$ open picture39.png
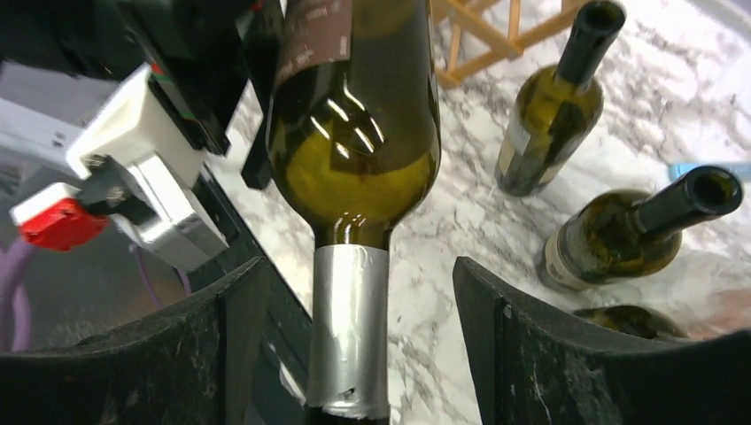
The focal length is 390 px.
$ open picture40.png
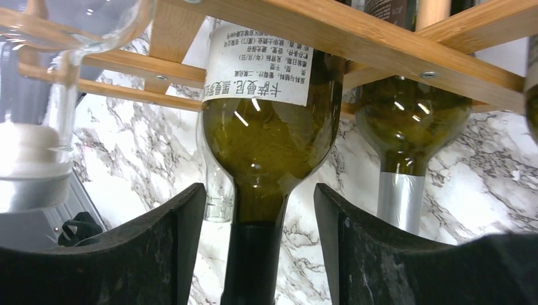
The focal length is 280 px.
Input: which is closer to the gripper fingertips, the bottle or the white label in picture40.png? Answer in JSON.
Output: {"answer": "white label"}
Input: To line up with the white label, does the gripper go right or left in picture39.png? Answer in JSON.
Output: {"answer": "right"}
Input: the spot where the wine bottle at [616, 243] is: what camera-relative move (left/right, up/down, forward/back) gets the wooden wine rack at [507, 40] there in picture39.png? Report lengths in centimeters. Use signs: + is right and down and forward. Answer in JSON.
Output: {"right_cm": 2.8, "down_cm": 23.4, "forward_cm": -16.8}
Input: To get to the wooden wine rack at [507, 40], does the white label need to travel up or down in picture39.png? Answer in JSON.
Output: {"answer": "up"}
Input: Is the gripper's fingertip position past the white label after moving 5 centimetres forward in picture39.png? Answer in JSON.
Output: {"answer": false}
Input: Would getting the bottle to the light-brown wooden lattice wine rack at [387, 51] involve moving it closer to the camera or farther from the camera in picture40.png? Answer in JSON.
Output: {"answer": "closer"}
